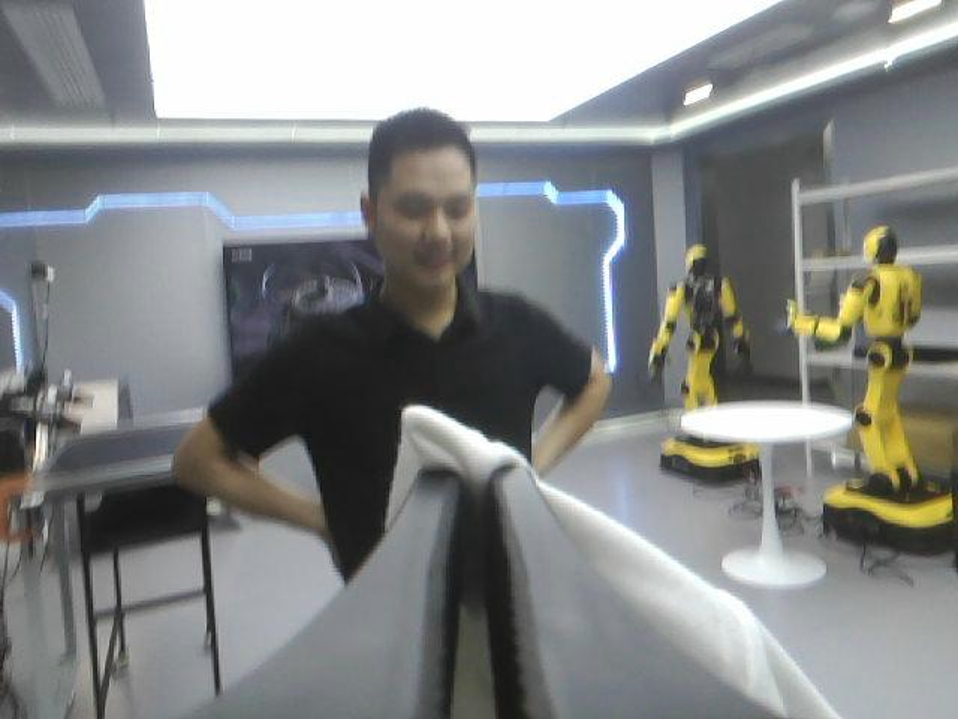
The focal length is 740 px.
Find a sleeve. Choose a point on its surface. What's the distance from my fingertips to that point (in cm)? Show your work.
Where the fingertips would meet: pixel (482, 517), depth ~ 12.0 cm
Sleeve: pixel (258, 412), depth ~ 99.3 cm
Ahead = object depth - fingertip depth = 99.3 - 12.0 = 87.3 cm
Right of the fingertips ~ -28.9 cm
Down from the fingertips ~ 8.9 cm
Total distance = sqrt(ahead**2 + right**2 + down**2) = sqrt(87.3**2 + (-28.9)**2 + 8.9**2) = 92.4 cm
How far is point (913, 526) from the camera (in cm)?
336.9
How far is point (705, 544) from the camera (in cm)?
365.3
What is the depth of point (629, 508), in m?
4.229
